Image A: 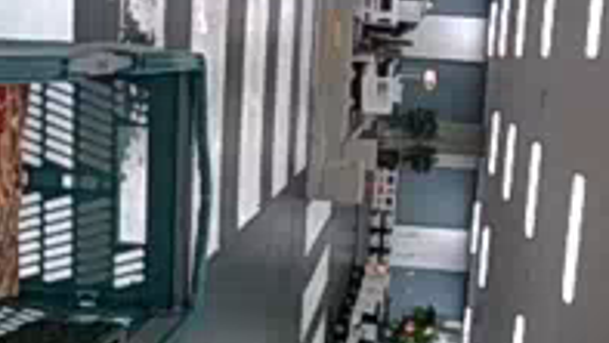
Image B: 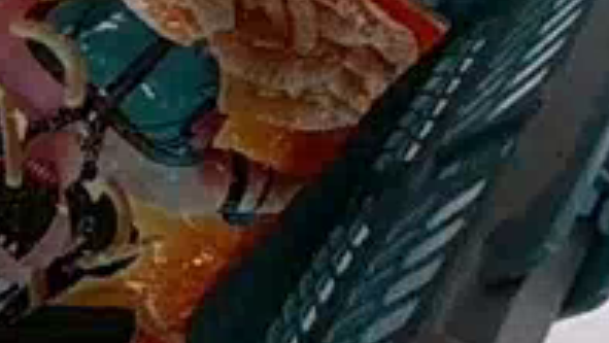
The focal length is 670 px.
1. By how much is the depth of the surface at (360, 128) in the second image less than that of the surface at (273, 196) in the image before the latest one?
16.1 ft.
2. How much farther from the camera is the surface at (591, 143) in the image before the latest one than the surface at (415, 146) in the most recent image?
18.5 ft.
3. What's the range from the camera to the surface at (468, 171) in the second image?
Approximately 0.5 ft.
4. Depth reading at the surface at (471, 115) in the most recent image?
Approximately 0.6 ft.
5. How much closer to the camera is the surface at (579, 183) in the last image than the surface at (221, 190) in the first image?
12.1 ft.
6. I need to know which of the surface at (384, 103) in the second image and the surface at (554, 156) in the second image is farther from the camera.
The surface at (384, 103) in the second image.
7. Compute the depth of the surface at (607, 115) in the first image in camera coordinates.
Approximately 17.9 ft.
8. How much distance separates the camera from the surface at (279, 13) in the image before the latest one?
Approximately 15.8 ft.
